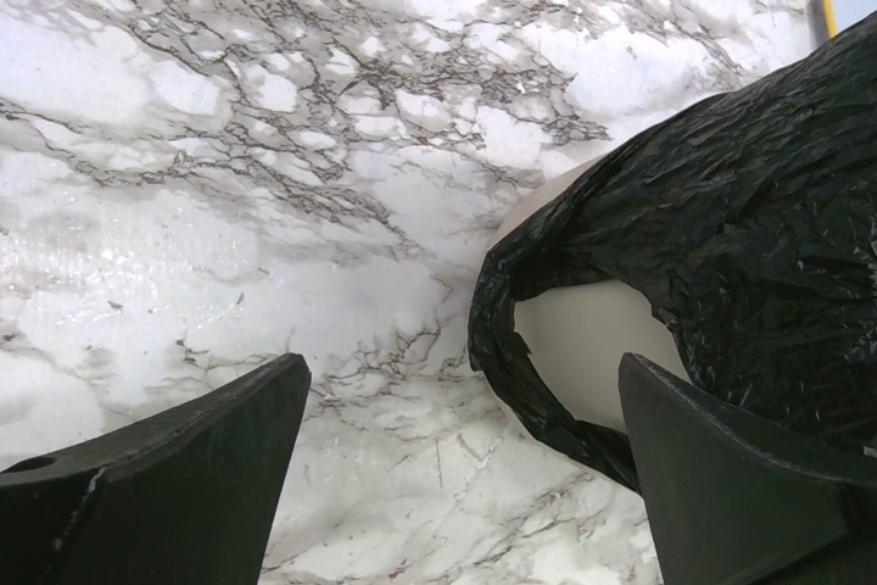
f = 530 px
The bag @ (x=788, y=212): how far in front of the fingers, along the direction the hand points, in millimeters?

About 34 mm along the axis.

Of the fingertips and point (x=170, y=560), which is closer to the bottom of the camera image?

Point (x=170, y=560) is closer to the bottom edge than the fingertips.

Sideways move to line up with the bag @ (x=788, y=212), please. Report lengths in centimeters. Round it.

I'd say 9 cm to the right.

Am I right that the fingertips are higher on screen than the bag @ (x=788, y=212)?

No.

